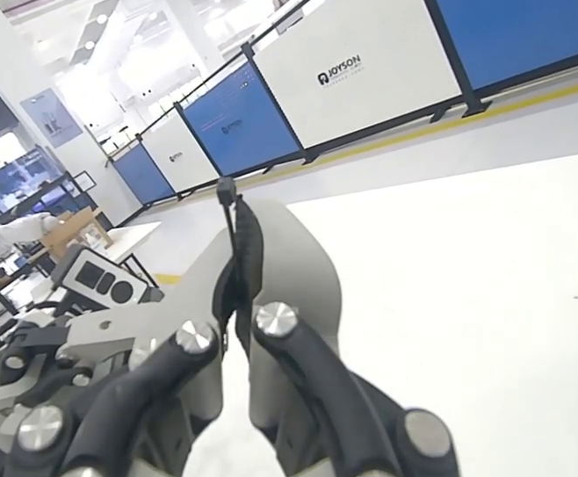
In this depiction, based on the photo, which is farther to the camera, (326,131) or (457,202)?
(326,131)

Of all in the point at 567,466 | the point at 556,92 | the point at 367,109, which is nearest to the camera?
the point at 567,466

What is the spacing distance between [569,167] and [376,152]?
2.52 metres

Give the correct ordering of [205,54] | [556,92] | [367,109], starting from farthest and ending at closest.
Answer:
[205,54], [367,109], [556,92]

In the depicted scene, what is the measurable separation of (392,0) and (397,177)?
1.08 metres

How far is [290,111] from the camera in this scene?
3463 mm

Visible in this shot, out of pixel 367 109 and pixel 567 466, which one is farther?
pixel 367 109

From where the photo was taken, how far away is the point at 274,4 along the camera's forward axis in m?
5.73

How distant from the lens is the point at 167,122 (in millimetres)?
4564

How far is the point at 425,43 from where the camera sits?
252.0 cm

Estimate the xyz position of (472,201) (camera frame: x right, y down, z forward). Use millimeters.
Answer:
(215, -45, 500)

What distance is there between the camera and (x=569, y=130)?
185.3 cm

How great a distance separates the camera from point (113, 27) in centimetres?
529.2

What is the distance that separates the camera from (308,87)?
3200 mm

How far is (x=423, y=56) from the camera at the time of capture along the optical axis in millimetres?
2579

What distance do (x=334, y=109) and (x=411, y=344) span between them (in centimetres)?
308.1

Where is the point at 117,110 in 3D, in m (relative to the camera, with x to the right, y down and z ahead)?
(-2.592, -1.957, 5.654)

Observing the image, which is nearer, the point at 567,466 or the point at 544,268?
the point at 567,466

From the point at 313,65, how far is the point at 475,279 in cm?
297.7

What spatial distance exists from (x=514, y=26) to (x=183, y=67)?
15.245 ft

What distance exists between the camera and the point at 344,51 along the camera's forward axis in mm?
2833

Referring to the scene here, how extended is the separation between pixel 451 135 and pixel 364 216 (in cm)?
210.7

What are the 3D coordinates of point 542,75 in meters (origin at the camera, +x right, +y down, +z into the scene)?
(1.368, -0.896, 2.340)
